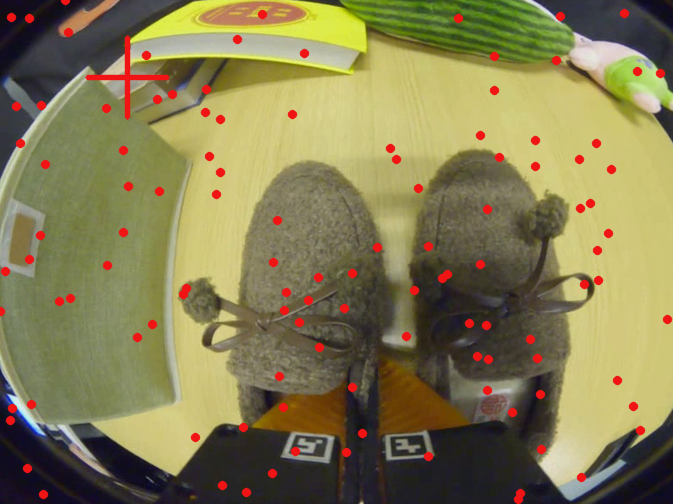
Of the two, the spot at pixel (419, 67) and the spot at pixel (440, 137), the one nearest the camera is the spot at pixel (440, 137).
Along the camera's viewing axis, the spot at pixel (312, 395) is 104 mm out.
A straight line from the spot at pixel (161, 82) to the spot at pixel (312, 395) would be 382 mm long.
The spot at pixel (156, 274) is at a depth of 188 mm.
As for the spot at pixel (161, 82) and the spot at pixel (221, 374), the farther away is the spot at pixel (161, 82).
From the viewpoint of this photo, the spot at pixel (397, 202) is 191 mm away.
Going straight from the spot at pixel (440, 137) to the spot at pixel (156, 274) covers 269 mm.
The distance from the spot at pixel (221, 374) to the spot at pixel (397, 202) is 201 mm.
